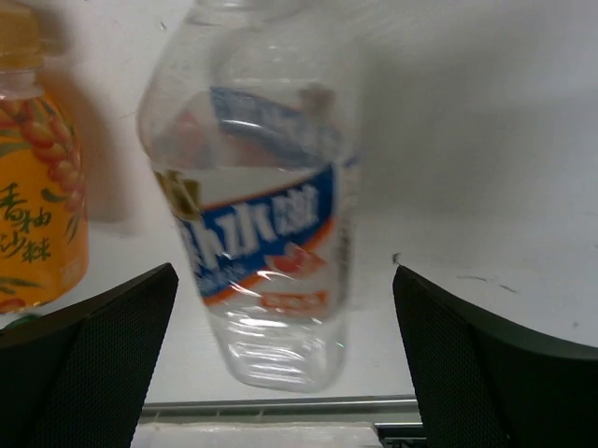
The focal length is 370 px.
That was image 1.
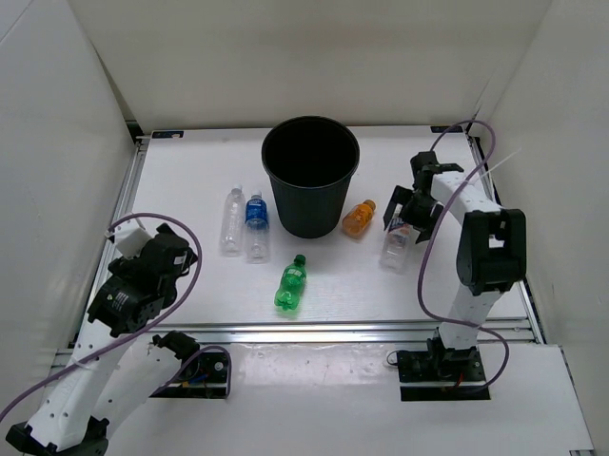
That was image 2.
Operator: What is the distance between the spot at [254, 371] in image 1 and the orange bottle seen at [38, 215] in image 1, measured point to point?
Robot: The distance is about 23.1cm.
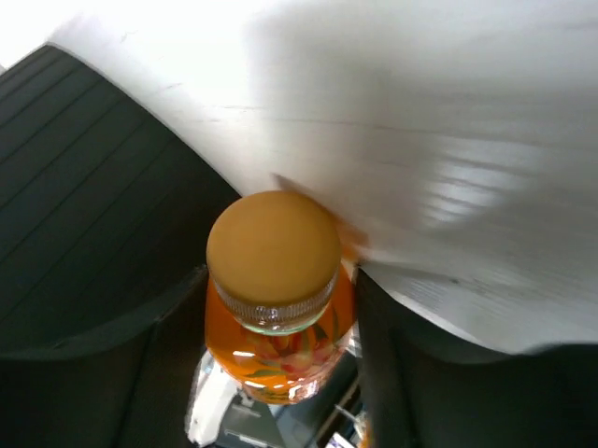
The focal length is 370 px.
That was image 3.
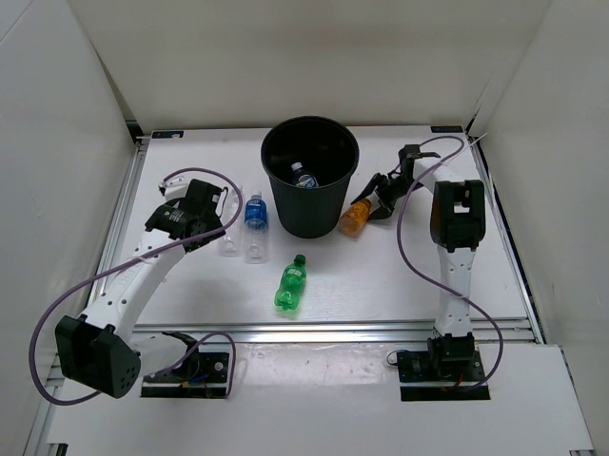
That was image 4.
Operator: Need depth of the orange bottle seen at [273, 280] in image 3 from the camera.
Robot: The camera is 9.9cm from the orange bottle seen at [273, 280] in image 3.
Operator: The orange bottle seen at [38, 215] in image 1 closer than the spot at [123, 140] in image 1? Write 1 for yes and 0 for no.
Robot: 1
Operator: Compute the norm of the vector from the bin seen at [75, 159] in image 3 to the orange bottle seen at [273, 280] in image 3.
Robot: Roughly 11.1cm in a straight line.
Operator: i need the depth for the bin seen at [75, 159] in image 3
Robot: Its depth is about 15.3cm.
